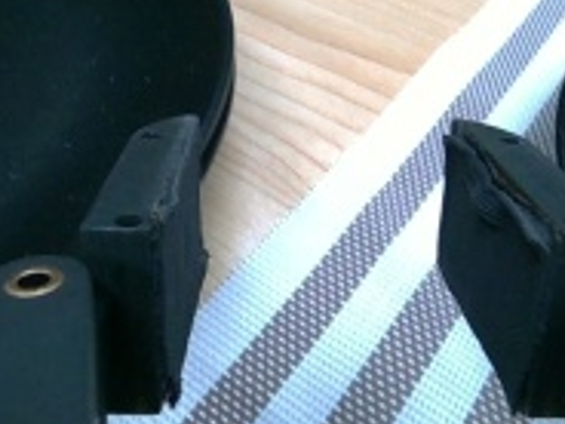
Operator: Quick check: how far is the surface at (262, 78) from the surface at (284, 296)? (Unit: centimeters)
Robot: They're about 8.1cm apart.
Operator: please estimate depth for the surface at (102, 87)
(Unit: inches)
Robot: I'd estimate 6.8in.
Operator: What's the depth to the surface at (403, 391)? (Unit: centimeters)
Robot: 14.5cm.
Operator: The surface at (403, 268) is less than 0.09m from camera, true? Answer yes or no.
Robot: no
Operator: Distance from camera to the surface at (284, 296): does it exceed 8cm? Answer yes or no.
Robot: yes
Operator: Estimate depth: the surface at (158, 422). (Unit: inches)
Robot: Maybe 5.4in.
